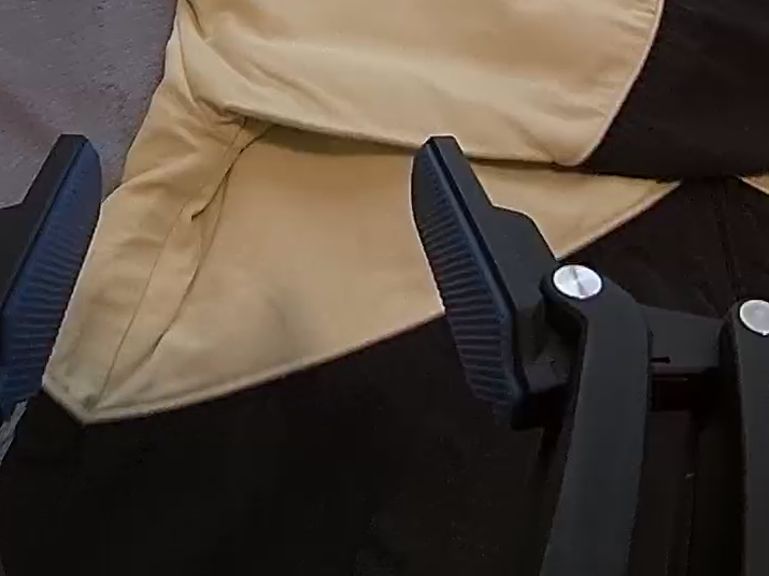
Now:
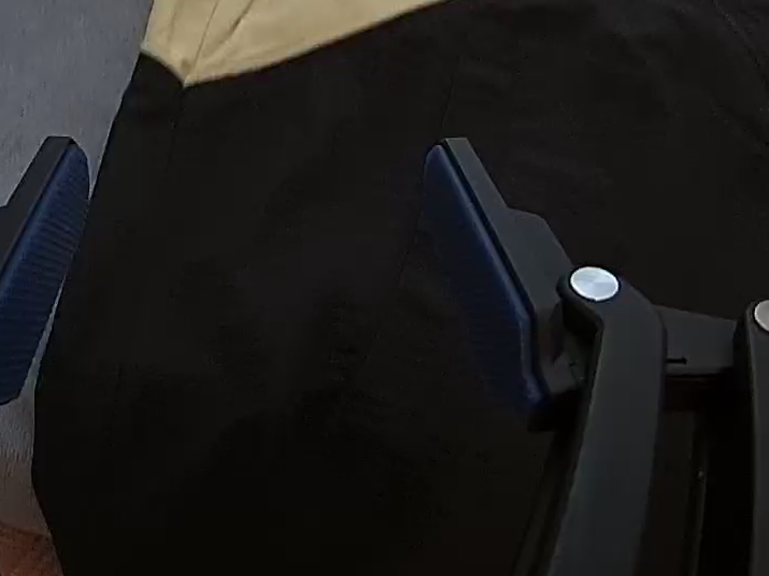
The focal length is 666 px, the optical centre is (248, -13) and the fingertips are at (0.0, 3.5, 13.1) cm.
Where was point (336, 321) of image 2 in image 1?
out of view
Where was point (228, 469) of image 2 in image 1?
out of view
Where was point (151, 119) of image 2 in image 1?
[43, 465]
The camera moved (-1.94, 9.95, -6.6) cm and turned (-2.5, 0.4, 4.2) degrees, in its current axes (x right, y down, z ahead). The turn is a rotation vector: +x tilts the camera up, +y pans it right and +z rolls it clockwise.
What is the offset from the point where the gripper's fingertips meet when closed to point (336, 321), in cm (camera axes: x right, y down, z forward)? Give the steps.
Same point in image 1: out of view, so can't triangulate
Estimated depth ≈ 18.4 cm
Right of the camera ≈ 2.7 cm
Down from the camera ≈ 10.2 cm
From the fingertips = (right, down, depth) − fingertips = (2.7, 10.2, 18.4) − (0.0, 3.5, 13.1) = (2.7, 6.7, 5.3) cm
If I closed now, would that point be between the fingertips? no
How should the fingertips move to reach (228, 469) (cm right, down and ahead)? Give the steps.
Same point in image 1: out of view, so can't triangulate
Estimated depth ≈ 15.4 cm
Right of the camera ≈ -0.6 cm
Down from the camera ≈ 13.8 cm
From the fingertips = (right, down, depth) − fingertips = (-0.6, 13.8, 15.4) − (0.0, 3.5, 13.1) = (-0.6, 10.3, 2.3) cm
If I closed now, would that point be between the fingertips? no
